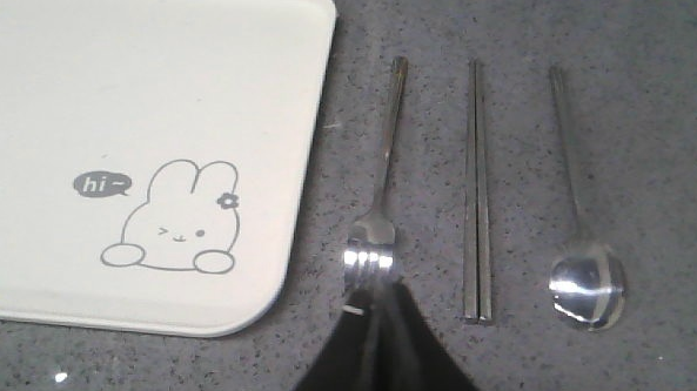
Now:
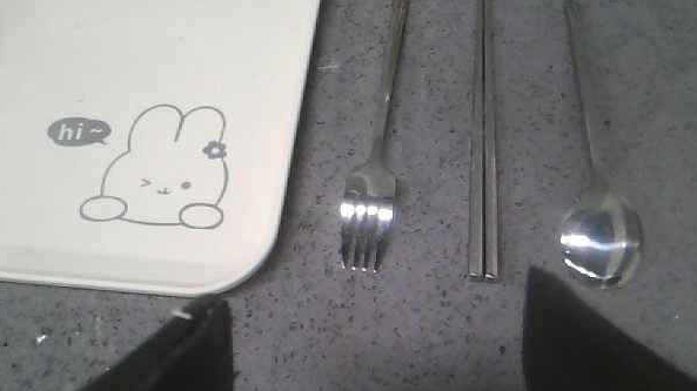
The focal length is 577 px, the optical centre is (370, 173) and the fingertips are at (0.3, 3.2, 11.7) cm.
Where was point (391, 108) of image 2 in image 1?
[390, 163]
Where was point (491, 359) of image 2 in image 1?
out of view
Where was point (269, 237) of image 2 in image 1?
[278, 282]
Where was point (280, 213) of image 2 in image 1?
[288, 259]
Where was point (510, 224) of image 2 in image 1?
[502, 270]
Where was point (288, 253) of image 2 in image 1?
[295, 296]
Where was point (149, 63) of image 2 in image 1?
[169, 122]
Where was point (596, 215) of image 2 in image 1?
[582, 262]
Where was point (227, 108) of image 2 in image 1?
[240, 163]
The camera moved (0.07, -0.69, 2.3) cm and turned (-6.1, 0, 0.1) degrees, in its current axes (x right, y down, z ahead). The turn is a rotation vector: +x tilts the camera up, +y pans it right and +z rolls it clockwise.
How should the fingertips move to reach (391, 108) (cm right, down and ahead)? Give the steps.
Same point in image 1: (390, 163)
Lens distortion: small
Corrected for the turn = (390, 163) rotated by (6.1, 0, -0.1) degrees = (390, 101)
Parallax in y = 101 − 108 = -7 px, too small to triangulate
Depth by eye ≈ 31.2 cm
Right of the camera = (x − centre x) × depth / focal length = (391 − 370) × 31.2 / 577 = 1.1 cm
Down from the camera = (y − centre y) × depth / focal length = (108 − 173) × 31.2 / 577 = -3.5 cm
Offset = (right, down, depth) − fingertips = (1.1, -3.5, 31.2) − (0.3, 3.2, 11.7) = (0.8, -6.7, 19.5) cm
If I closed now, would that point be between the fingertips? no
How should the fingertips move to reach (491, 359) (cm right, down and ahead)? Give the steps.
Same point in image 1: out of view, so can't triangulate
Depth by eye ≈ 24.4 cm
Right of the camera = (x − centre x) × depth / focal length = (491 − 370) × 24.4 / 577 = 5.1 cm
Down from the camera = (y − centre y) × depth / focal length = (359 − 173) × 24.4 / 577 = 7.9 cm
Offset = (right, down, depth) − fingertips = (5.1, 7.9, 24.4) − (0.3, 3.2, 11.7) = (4.8, 4.7, 12.7) cm
If I closed now, would that point be between the fingertips? no
